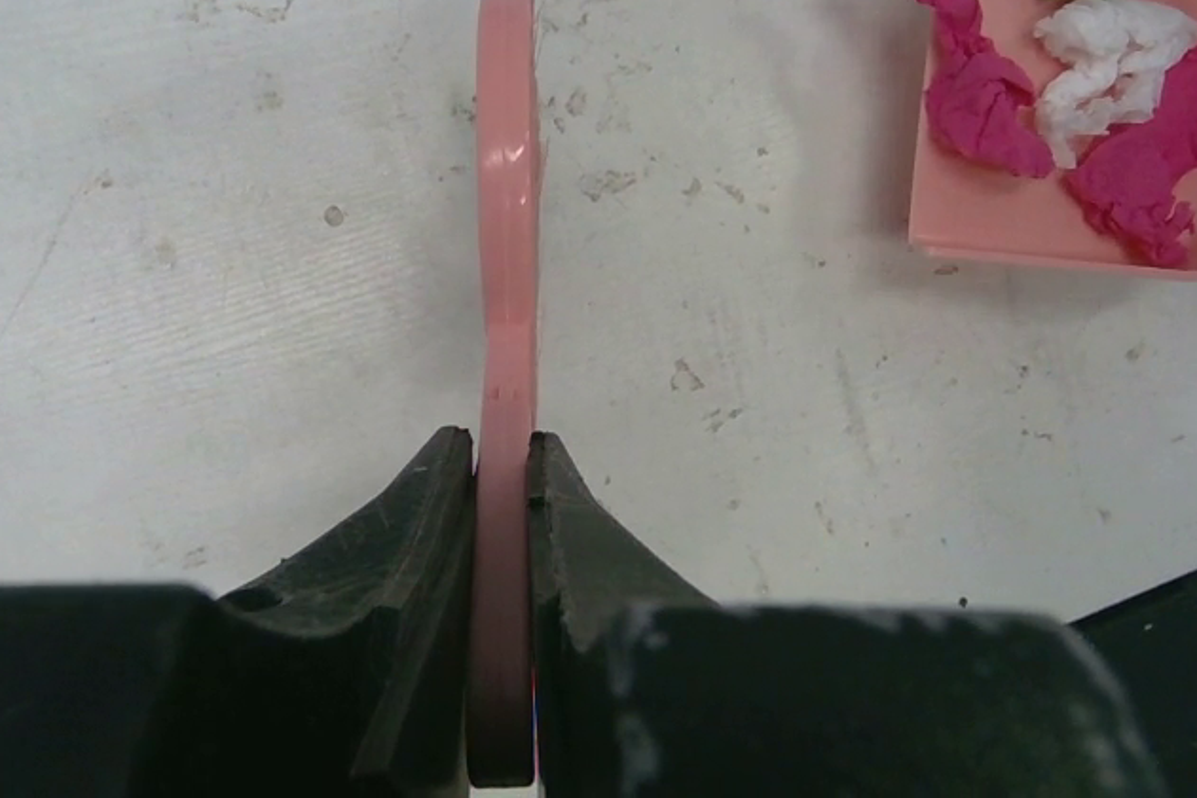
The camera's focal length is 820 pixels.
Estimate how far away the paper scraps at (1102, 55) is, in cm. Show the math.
Actual size ≈ 4.9 cm
Edges: (1068, 3), (1144, 119)
Size in pixels = √((1144 - 1068)² + (119 - 3)²) = 139 px
Depth = focal length · actual size / size in pixels = 820 · 4.9 / 139 = 28.9 cm
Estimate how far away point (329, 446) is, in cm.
28.8
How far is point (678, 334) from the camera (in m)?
0.313
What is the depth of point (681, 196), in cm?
31.5
